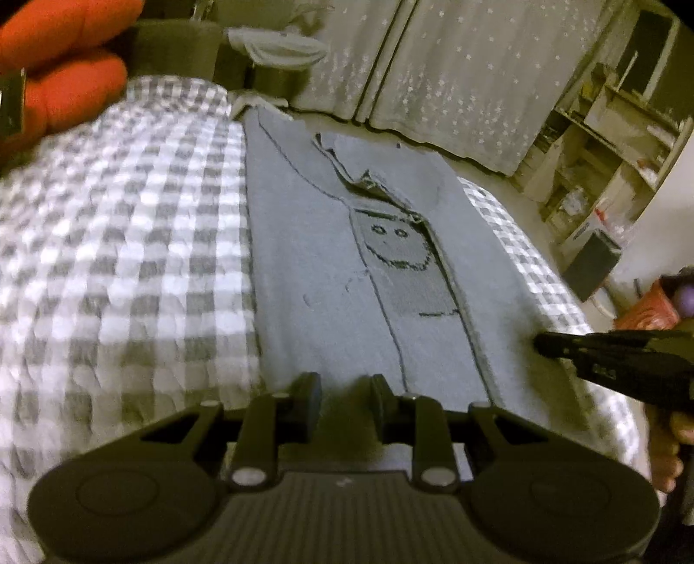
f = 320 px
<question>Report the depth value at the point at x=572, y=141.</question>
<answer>The depth of the point at x=572, y=141 is 1.6 m.</answer>
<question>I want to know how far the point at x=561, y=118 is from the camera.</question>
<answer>The camera is separated from the point at x=561, y=118 by 1.6 m.</answer>
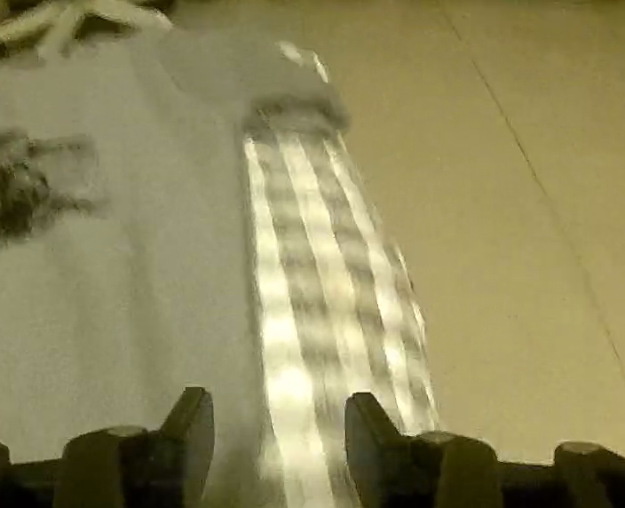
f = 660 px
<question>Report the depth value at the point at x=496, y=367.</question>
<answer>The depth of the point at x=496, y=367 is 0.8 m.</answer>
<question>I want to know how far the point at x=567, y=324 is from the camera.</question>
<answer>The camera is separated from the point at x=567, y=324 by 0.9 m.</answer>
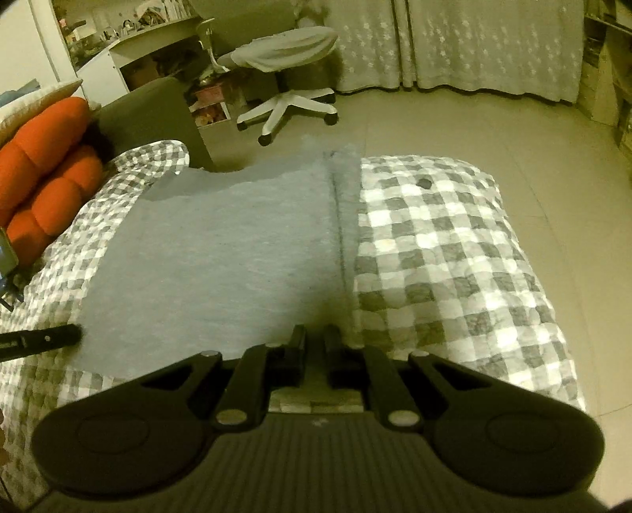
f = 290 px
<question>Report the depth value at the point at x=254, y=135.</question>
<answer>The depth of the point at x=254, y=135 is 1.4 m.</answer>
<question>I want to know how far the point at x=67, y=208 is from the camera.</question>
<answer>The camera is separated from the point at x=67, y=208 by 0.4 m.</answer>
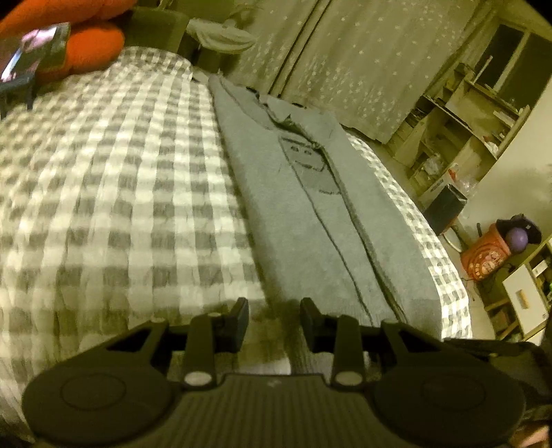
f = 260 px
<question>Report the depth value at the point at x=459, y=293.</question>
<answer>The depth of the point at x=459, y=293 is 0.3 m.</answer>
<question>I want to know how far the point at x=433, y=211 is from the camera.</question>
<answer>The camera is separated from the point at x=433, y=211 by 1.4 m.</answer>
